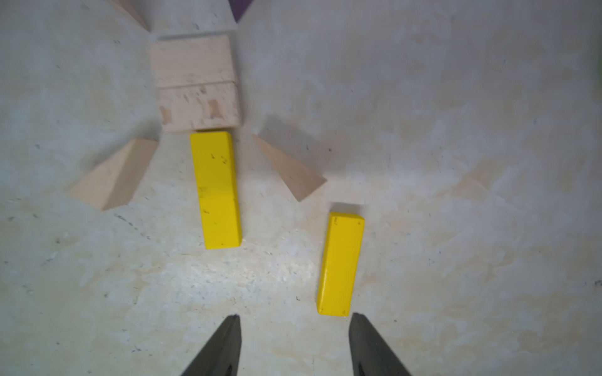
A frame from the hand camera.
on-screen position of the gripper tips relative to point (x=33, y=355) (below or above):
above
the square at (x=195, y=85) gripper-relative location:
3 inches to the left; 3 inches up; 4 inches forward
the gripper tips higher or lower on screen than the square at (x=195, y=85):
lower
